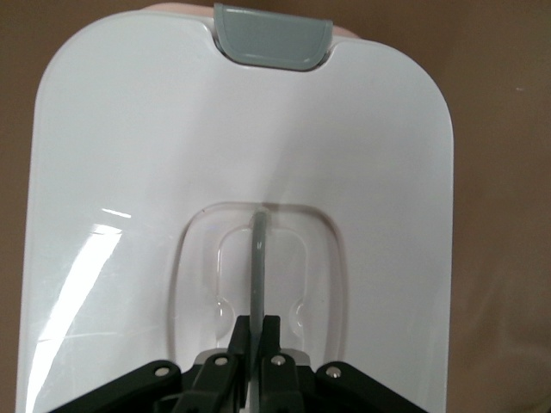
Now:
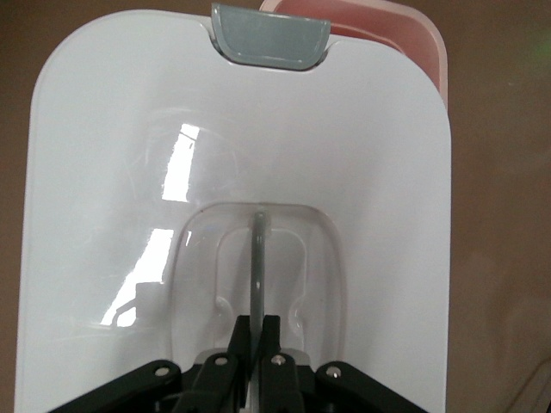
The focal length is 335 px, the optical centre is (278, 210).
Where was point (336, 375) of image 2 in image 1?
on the gripper
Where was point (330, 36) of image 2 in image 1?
moved
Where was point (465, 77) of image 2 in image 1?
[453, 89]
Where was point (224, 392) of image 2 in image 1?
on the gripper
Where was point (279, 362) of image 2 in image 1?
on the gripper
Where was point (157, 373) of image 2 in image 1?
on the gripper
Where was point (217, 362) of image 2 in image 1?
on the gripper
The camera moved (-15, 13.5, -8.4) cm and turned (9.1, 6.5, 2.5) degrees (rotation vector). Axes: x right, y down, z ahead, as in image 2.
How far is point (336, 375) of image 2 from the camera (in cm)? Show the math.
Match in image 1: it moves with the camera, so can't triangulate
Depth ≈ 10.7 cm
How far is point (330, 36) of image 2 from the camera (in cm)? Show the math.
Match in image 1: it moved, so can't triangulate
Depth ≈ 17.2 cm
